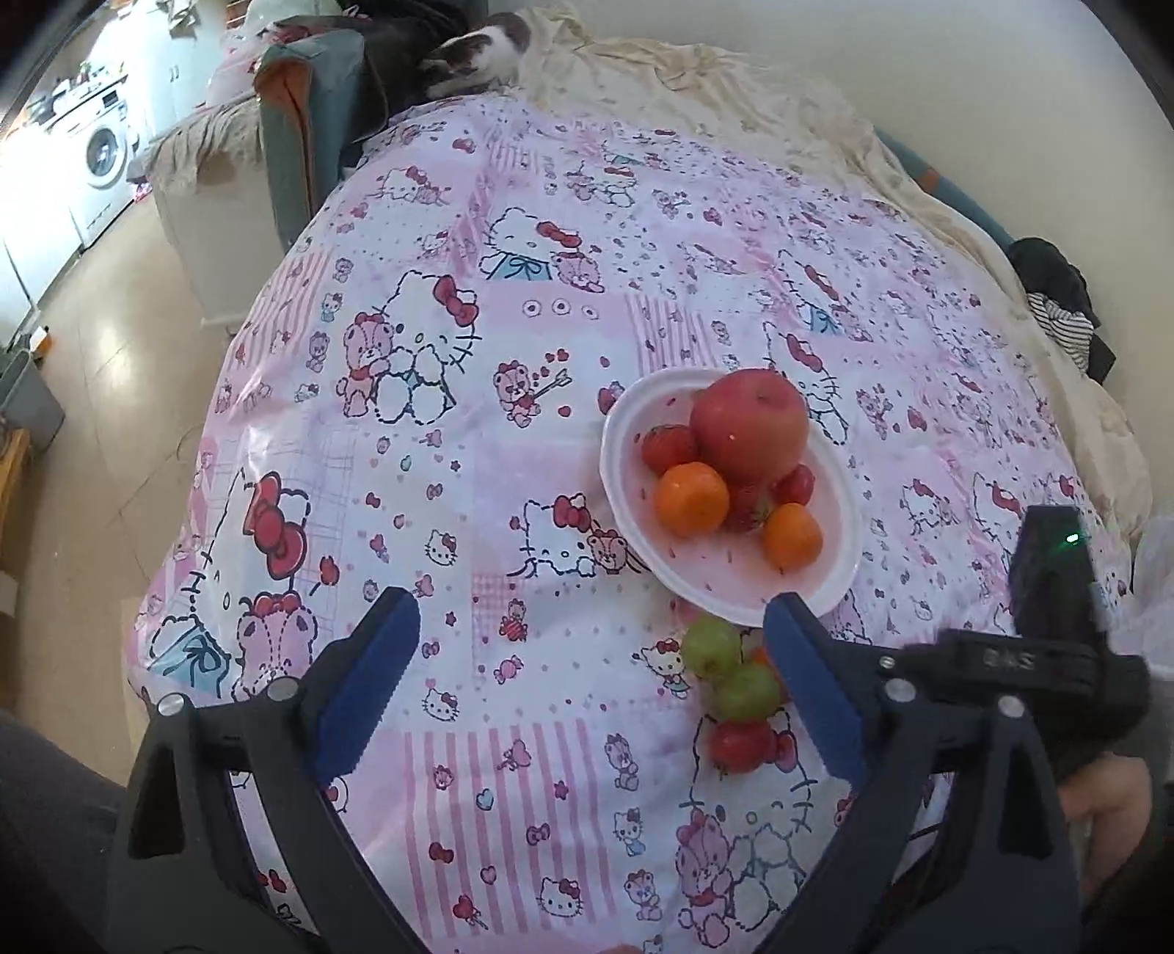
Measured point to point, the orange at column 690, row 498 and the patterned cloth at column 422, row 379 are 18 centimetres apart.
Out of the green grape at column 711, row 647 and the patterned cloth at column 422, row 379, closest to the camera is the green grape.
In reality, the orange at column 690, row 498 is 4 centimetres wide.
